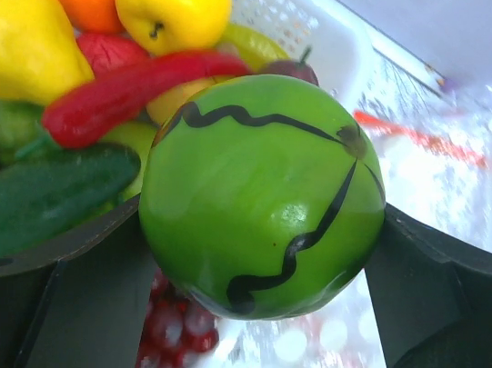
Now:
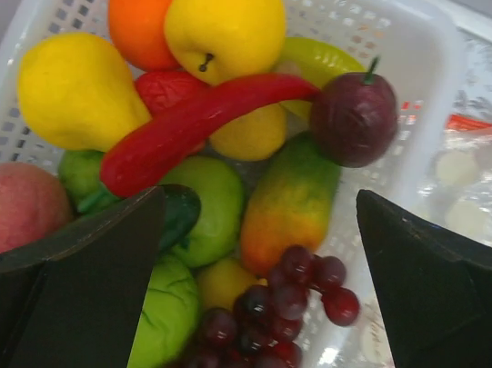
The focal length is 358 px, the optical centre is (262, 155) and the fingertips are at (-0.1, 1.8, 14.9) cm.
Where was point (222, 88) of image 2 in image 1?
[170, 57]
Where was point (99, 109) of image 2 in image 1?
[43, 59]
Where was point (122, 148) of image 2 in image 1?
[70, 100]
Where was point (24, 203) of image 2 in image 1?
out of view
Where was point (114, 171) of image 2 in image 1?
[60, 121]
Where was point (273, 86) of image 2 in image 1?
[216, 62]
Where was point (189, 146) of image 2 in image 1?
[136, 107]
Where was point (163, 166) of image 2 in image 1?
[110, 122]
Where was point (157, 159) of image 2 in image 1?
[107, 114]
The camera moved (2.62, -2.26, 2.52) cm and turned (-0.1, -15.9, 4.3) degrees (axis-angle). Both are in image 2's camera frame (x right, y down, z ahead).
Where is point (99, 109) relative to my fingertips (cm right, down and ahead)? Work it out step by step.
Match in image 1: (43, 59)
Lens distortion: small
Without the rotation = (43, 59) rotated by (0.1, 15.9, -4.3) degrees = (157, 81)
Disparity in x = 157 - 99 = 58 px
Pixels from centre = 157 - 262 = -105 px
Depth = (focal length * move right - pixels from centre * move ahead) / disparity = (358 * 2.62 - (-105) * 2.52) / 58 = (937.96 - (-264.6)) / 58 = 1202.56 / 58 = 20.7 cm
Right of the camera = (x - centre x) * depth / focal length = (99 - 262) * 20.7 / 358 = -9.4 cm
Down from the camera = (y - centre y) * depth / focal length = (109 - 155) * 20.7 / 358 = -2.7 cm
Offset = (right, down, depth) - fingertips = (-9.4, -2.7, 20.7) - (-0.1, 1.8, 14.9) = (-9.3, -4.5, 5.8) cm
Between the fingers? no
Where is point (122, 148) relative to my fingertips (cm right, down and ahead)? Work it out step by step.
Match in image 1: (70, 100)
Lens distortion: small
Without the rotation = (70, 100) rotated by (0.1, 15.9, -4.3) degrees = (181, 114)
Disparity in x = 181 - 122 = 59 px
Pixels from centre = 181 - 262 = -81 px
Depth = (focal length * move right - pixels from centre * move ahead) / disparity = (358 * 2.62 - (-81) * 2.52) / 59 = (937.96 - (-204.12)) / 59 = 1142.08 / 59 = 19.4 cm
Right of the camera = (x - centre x) * depth / focal length = (122 - 262) * 19.4 / 358 = -7.6 cm
Down from the camera = (y - centre y) * depth / focal length = (148 - 155) * 19.4 / 358 = -0.4 cm
Offset = (right, down, depth) - fingertips = (-7.6, -0.4, 19.4) - (-0.1, 1.8, 14.9) = (-7.5, -2.2, 4.5) cm
Between the fingers? no
